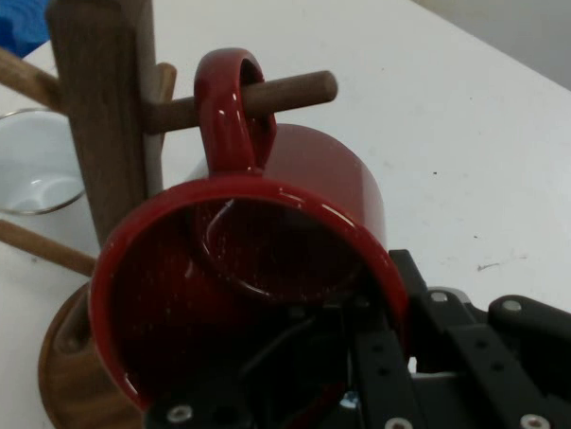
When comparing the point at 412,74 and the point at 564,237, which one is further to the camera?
the point at 412,74

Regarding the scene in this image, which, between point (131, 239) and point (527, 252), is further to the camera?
point (527, 252)

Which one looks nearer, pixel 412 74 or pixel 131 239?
pixel 131 239

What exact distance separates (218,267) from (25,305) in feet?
0.82

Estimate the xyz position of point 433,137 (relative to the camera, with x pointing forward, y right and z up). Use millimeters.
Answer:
(582, 151, 78)

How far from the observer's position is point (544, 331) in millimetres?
135

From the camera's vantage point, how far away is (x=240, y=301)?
22.2cm

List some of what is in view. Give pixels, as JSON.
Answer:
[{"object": "clear glass", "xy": [27, 165]}]

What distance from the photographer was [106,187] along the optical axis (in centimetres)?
21.0

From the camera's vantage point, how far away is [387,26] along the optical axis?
658 mm

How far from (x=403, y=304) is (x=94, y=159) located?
0.12m

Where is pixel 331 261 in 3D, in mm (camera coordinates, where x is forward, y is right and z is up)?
(226, 18, -19)

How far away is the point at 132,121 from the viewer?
18.4cm

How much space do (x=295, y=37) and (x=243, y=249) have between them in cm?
45.0

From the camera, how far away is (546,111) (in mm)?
631

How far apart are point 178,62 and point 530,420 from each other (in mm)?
536

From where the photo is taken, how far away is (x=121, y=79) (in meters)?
0.17

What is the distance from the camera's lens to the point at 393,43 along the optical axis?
64.6 centimetres
